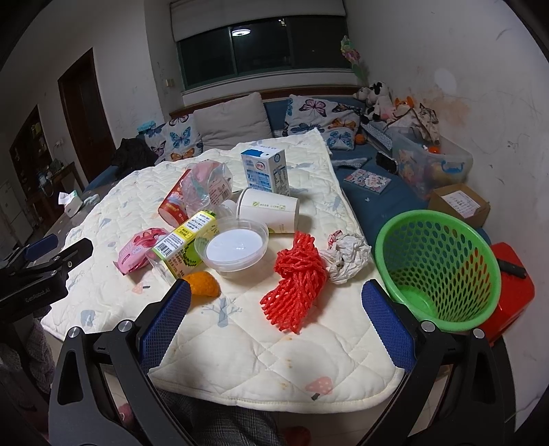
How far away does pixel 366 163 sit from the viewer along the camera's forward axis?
1.158m

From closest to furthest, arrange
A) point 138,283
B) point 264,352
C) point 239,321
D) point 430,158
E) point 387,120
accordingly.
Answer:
point 264,352 < point 239,321 < point 138,283 < point 430,158 < point 387,120

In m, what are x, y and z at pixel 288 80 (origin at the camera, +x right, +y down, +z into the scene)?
(0.132, -1.552, 1.967)

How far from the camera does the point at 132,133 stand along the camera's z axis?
1733 mm

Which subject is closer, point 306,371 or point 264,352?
point 306,371

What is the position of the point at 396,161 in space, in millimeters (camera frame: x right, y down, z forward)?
(652, -324, 989)

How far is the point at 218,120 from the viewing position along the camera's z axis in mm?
1516

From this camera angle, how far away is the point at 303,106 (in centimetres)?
145.6

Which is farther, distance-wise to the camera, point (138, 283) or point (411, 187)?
point (411, 187)

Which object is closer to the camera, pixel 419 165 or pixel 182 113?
pixel 419 165

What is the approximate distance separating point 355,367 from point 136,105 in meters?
2.450

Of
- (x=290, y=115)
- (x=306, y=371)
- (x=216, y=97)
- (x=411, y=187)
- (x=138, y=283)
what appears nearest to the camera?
(x=306, y=371)

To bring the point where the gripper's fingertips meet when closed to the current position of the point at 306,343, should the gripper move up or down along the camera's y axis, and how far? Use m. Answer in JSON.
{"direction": "down", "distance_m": 0.089}

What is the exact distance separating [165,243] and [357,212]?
2.430 feet

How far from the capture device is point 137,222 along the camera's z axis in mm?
419

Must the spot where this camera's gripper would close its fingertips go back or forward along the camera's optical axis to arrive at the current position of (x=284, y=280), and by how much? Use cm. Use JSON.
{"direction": "forward", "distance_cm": 9.9}

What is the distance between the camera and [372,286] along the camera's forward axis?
0.097 meters

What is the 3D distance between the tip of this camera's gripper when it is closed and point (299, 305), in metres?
0.085

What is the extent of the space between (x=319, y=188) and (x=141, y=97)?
216.0 cm

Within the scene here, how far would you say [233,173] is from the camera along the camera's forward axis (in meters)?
0.535

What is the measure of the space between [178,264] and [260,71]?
2.508 metres

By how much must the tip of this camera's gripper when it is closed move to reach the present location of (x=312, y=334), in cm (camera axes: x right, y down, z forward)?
(3.6, 8.2, 6.7)

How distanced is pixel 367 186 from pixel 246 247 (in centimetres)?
85.7

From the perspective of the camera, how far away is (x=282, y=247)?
11.94 inches

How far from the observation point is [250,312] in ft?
0.746

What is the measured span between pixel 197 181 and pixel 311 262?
22.1cm

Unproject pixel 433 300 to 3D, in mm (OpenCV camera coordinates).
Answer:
(410, 207, 409)
